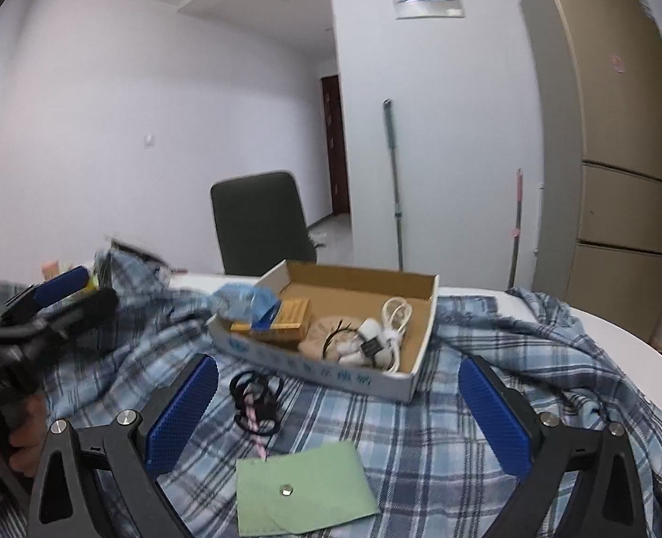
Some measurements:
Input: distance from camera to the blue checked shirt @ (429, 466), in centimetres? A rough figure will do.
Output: The depth is 17 centimetres.
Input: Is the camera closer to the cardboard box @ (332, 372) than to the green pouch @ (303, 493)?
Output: Nope.
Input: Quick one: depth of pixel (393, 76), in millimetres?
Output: Roughly 1088 millimetres from the viewpoint.
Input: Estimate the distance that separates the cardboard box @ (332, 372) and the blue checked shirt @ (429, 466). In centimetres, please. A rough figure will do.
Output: I get 12 centimetres.
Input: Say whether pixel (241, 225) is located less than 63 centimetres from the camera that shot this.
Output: Nope.
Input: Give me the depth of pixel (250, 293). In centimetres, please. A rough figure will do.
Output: The camera is 31 centimetres from pixel (250, 293).
